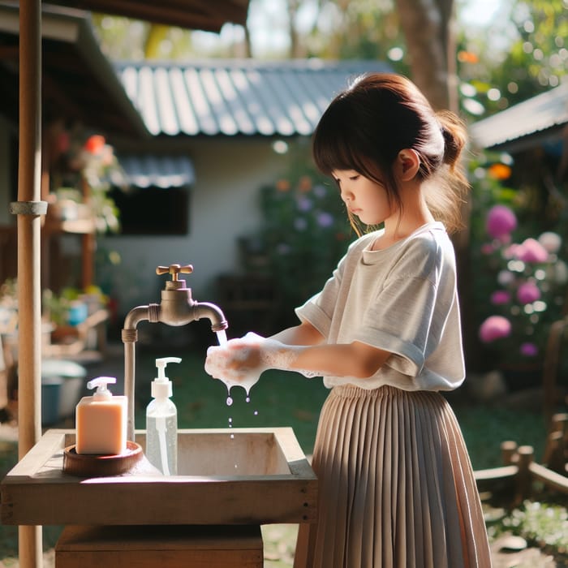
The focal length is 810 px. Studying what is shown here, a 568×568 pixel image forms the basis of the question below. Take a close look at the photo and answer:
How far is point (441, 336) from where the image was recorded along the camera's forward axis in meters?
1.79

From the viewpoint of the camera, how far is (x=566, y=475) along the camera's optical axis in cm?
440

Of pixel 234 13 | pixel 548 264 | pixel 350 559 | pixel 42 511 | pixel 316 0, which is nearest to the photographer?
pixel 42 511

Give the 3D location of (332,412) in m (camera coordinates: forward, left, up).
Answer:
(1.93, -0.12, -0.31)

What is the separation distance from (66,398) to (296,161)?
5.73 meters

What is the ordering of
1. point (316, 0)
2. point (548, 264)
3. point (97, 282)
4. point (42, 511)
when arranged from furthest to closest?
point (316, 0)
point (97, 282)
point (548, 264)
point (42, 511)

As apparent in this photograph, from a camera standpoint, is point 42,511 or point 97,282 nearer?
point 42,511

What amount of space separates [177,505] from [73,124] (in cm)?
643

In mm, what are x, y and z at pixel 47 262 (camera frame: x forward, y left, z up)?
(6711, 1964, 179)

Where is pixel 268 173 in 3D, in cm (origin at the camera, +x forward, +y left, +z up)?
(1048, 21, 144)

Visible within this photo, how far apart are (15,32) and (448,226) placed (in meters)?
3.07

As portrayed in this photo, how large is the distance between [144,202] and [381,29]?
1079cm

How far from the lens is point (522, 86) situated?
1083 cm

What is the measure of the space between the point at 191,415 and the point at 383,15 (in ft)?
51.1

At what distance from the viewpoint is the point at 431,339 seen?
1.74 m

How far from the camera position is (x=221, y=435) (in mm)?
1983

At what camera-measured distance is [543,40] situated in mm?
10711

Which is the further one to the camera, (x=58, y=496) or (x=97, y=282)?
(x=97, y=282)

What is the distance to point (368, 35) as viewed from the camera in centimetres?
1881

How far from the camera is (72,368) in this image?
17.8ft

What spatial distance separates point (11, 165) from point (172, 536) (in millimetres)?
7446

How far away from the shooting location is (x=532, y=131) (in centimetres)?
611

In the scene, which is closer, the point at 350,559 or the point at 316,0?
the point at 350,559
